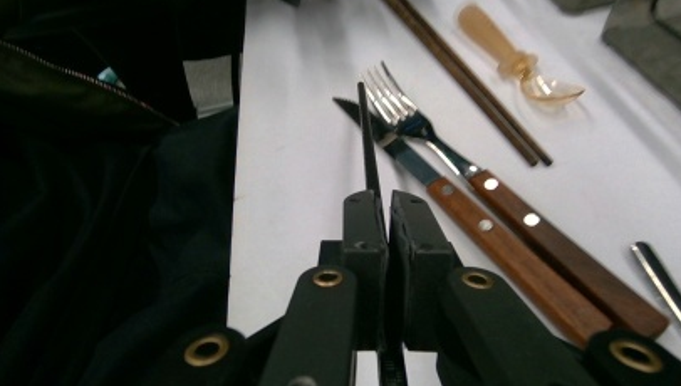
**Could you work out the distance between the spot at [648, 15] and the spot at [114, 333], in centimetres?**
39.9 centimetres

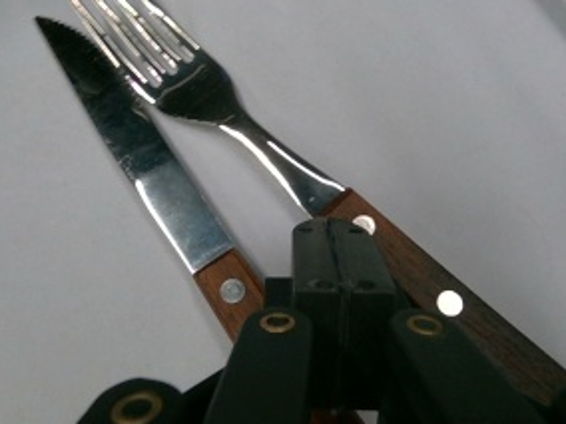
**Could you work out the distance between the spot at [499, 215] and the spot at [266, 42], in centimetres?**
8.7 centimetres

